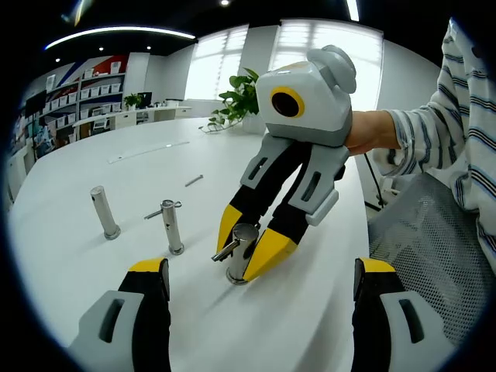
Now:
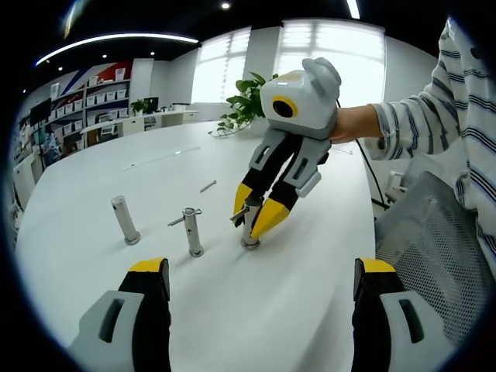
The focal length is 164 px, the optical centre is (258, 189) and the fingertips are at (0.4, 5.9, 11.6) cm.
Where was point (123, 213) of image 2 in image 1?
[102, 204]
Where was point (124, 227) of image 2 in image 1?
[103, 220]
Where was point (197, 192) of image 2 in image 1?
[181, 186]
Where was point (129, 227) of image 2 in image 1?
[108, 220]
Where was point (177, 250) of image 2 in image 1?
[157, 247]
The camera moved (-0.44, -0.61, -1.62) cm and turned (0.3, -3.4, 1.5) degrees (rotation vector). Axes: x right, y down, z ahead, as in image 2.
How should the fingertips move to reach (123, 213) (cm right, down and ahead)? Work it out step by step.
Same point in image 1: (102, 204)
Lens distortion: too large to triangulate
Depth by eye ≈ 14.4 cm
Right of the camera ≈ -16.1 cm
Down from the camera ≈ 2.8 cm
Offset = (right, down, depth) − fingertips = (-16.1, 2.8, 14.4) − (0.4, 5.9, 11.6) = (-16.5, -3.1, 2.8) cm
Would the fingertips close on that exact spot? no
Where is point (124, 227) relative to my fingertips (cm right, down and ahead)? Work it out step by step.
Same point in image 1: (103, 220)
Lens distortion: too large to triangulate
Depth by eye ≈ 15.0 cm
Right of the camera ≈ -16.8 cm
Down from the camera ≈ 4.8 cm
Offset = (right, down, depth) − fingertips = (-16.8, 4.8, 15.0) − (0.4, 5.9, 11.6) = (-17.2, -1.1, 3.4) cm
Would the fingertips close on that exact spot? no
